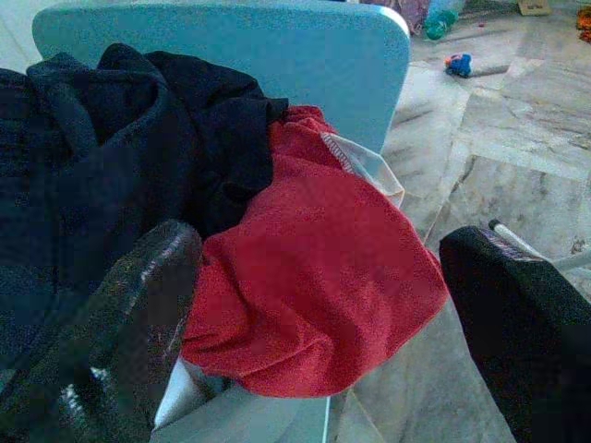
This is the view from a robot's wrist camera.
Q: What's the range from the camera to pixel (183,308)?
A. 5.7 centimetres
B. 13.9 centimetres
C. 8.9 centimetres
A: C.
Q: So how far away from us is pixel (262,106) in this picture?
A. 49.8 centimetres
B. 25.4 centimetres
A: B.
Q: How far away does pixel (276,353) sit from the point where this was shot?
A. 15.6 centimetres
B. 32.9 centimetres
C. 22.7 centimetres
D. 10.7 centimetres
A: A.
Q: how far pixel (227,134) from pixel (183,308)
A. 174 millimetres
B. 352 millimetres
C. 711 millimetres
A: A.
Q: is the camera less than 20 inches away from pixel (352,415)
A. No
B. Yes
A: A.
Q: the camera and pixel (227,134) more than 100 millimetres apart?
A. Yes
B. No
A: A.
